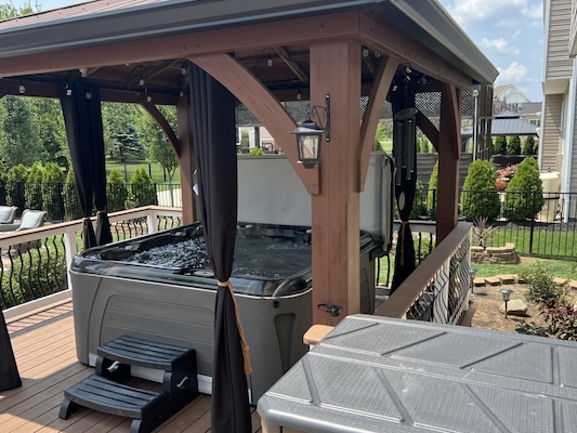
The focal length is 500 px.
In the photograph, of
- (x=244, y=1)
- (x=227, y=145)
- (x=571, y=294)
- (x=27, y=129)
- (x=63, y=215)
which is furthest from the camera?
(x=27, y=129)

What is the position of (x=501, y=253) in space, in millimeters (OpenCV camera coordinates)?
(3413, 600, 8158)

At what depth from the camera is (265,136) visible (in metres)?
46.5

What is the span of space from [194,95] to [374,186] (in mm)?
2357

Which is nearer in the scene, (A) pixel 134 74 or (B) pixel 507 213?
(A) pixel 134 74

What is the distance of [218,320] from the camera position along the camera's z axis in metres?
2.64

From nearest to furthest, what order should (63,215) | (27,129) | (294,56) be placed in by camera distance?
(294,56) → (63,215) → (27,129)

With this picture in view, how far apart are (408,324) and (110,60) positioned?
6.60 ft

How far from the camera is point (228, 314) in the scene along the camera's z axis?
8.63 ft

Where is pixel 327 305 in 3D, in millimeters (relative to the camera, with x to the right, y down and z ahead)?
(183, 421, 2371)

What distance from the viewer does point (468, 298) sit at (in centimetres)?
596

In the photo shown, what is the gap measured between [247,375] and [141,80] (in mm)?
3328

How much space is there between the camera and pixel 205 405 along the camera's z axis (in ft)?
11.0

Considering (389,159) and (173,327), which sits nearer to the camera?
(173,327)

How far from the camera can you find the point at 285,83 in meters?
5.68

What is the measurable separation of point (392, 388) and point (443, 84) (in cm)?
366

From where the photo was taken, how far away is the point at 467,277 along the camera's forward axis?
5.50 metres

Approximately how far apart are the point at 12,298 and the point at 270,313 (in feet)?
12.5

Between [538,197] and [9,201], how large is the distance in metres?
14.7

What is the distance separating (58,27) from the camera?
2.51 meters

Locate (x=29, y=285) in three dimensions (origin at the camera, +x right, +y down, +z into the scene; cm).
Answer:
(-295, 78, 564)

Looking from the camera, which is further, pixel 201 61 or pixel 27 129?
pixel 27 129

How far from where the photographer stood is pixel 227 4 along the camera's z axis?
2103 millimetres
